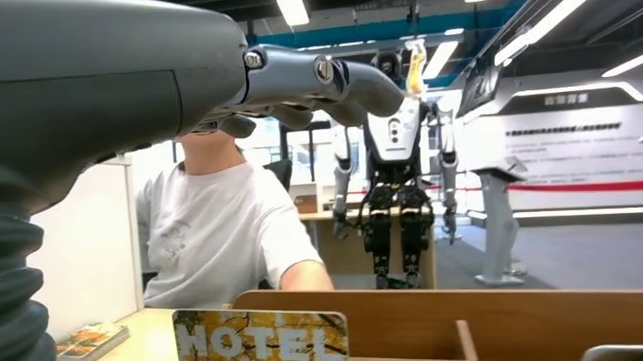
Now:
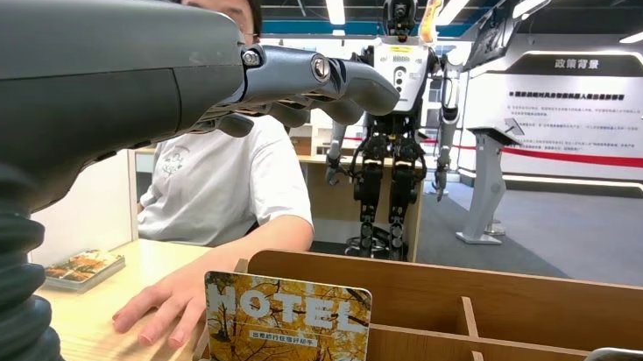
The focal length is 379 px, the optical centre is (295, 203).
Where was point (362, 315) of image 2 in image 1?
[338, 343]
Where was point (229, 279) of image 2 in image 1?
[197, 317]
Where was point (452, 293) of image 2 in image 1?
[446, 318]
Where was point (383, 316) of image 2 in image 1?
[375, 351]
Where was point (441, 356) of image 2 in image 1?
out of view
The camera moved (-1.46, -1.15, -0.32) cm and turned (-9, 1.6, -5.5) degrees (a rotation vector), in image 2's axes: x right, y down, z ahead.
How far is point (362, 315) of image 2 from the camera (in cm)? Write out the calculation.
In image 1: (338, 343)
Lens distortion: small
Without the rotation = (338, 343) rotated by (9, -1.6, 5.5) degrees = (315, 281)
Disparity in x = 315 - 362 = -47 px
Pixels from centre = 315 - 295 = 20 px
Depth = (focal length × move right - pixels from centre × move ahead) / disparity = (379 × (-1.46) - 20 × (-0.32)) / (-47) = (-553.34 - (-6.4)) / (-47) = -546.94 / (-47) = 11.6 cm
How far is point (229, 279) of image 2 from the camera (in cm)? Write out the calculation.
In image 1: (197, 317)
Lens distortion: small
Without the rotation = (197, 317) rotated by (9, -1.6, 5.5) degrees = (181, 245)
Disparity in x = 181 - 229 = -48 px
Pixels from centre = 181 - 295 = -114 px
Depth = (focal length × move right - pixels from centre × move ahead) / disparity = (379 × (-1.46) - (-114) × (-0.32)) / (-48) = (-553.34 - 36.48) / (-48) = -589.82 / (-48) = 12.3 cm
